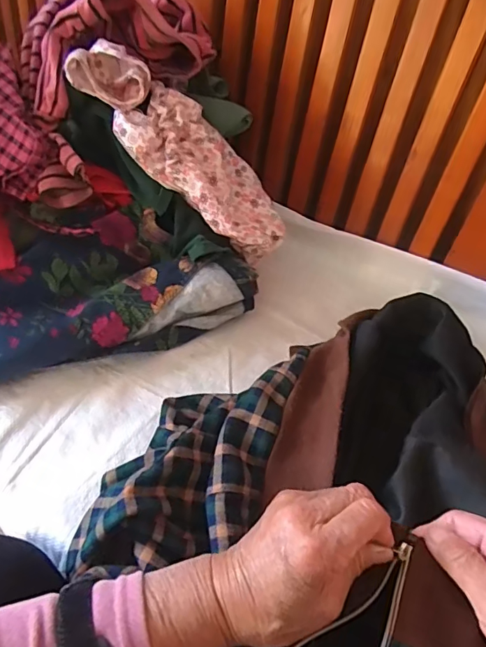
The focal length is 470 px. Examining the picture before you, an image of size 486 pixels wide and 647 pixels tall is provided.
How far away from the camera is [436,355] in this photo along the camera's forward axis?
50.3 centimetres

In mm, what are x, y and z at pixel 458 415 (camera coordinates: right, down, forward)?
(217, 92, 472)

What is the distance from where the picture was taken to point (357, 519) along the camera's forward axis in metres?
0.279

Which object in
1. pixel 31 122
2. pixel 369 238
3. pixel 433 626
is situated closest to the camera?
pixel 433 626

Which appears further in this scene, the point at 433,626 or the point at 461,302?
the point at 461,302

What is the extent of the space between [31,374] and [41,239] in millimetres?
147

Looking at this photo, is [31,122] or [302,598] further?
[31,122]

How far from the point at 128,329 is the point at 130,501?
0.636 feet

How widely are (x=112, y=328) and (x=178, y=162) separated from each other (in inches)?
7.30

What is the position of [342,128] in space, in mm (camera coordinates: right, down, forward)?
(120, -235, 564)

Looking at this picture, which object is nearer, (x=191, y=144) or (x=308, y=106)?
(x=191, y=144)

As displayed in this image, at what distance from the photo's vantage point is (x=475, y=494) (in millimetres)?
392

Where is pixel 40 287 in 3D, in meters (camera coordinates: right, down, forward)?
(-0.216, -0.038, 0.498)

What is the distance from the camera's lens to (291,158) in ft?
2.055

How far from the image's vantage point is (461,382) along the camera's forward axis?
0.492 meters

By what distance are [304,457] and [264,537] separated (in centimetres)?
13.9

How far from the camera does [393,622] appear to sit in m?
0.288

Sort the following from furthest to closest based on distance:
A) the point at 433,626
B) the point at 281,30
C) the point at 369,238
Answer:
the point at 369,238
the point at 281,30
the point at 433,626

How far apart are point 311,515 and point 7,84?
50.6 cm

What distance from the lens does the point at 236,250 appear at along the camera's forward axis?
557 mm

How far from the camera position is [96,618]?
0.270 m

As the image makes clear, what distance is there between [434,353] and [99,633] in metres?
0.400

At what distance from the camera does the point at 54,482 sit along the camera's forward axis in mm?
432
